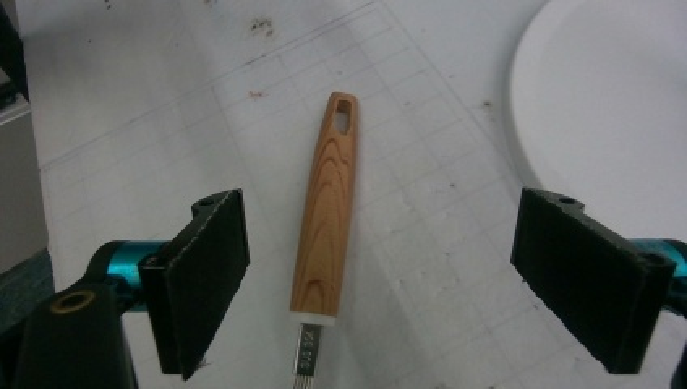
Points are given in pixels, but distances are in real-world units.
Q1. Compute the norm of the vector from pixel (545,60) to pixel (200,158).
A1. 197 mm.

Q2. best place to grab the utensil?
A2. around the middle of its wood-look handle

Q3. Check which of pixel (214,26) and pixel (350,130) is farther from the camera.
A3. Pixel (214,26).

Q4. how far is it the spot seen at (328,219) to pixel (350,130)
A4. 51 mm.

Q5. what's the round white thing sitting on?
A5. the white table with grid lines

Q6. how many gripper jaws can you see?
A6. two

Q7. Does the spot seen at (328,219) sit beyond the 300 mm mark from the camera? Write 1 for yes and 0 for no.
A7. 0

